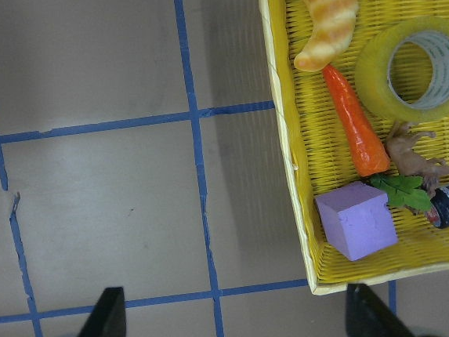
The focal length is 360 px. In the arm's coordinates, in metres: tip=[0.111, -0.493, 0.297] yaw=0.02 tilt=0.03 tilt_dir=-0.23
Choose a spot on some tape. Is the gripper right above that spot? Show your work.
Tape: pixel (432, 32)
Where the gripper would land: (211, 183)
Error right in the image ≈ 0.230 m
Error up in the image ≈ 0.162 m
Image right, in the arm's axes = (cos(yaw), sin(yaw)) = (cos(0.02), sin(0.02)) = (1.000, 0.020)
Image up, in the arm's axes = (-sin(yaw), cos(yaw)) = (-0.020, 1.000)
Move = error right × image right + error up × image up = 0.230 × (1.000, 0.020) + 0.162 × (-0.020, 1.000) = (0.227, 0.167) m
New position = tip + move = (0.111, -0.493) + (0.227, 0.167) = (0.338, -0.326) m
Distance to move = √(0.227² + 0.167²) = 0.282 m
Lined up (within 0.02 m)? 0.282 ≥ 0.02, so no
